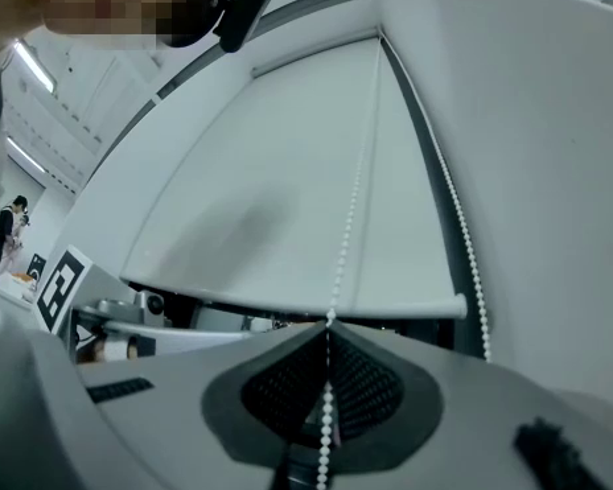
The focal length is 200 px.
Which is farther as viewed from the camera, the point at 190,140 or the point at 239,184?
the point at 190,140

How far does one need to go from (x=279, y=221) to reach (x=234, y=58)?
1157mm

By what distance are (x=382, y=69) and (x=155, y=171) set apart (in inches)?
30.51

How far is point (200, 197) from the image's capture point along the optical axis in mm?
433

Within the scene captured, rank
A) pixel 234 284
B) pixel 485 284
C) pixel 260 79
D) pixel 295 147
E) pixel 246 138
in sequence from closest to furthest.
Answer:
1. pixel 485 284
2. pixel 234 284
3. pixel 295 147
4. pixel 246 138
5. pixel 260 79

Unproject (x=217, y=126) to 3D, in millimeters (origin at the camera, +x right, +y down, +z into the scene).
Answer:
(-358, -450, 672)

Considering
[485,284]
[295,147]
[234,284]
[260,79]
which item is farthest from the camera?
[260,79]

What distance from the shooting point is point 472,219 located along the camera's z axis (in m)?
0.173

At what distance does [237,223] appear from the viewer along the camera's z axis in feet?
1.068

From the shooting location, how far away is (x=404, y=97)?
0.316 meters

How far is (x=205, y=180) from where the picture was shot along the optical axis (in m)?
0.466

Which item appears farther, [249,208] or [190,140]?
[190,140]

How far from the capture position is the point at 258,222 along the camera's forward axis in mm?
305

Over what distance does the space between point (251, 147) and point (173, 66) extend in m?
1.502

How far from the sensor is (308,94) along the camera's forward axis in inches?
19.15

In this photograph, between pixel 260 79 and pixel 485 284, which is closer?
pixel 485 284

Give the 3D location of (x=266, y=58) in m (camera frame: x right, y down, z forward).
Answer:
(-0.268, -1.066, 0.874)

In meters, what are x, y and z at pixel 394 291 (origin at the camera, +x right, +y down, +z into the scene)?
(0.083, 0.046, 0.179)

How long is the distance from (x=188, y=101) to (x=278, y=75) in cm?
42.6

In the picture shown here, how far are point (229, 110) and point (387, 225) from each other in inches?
34.55

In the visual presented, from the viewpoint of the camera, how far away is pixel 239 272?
0.275 metres

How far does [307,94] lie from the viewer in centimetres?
49.0

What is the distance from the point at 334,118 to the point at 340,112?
0.023m
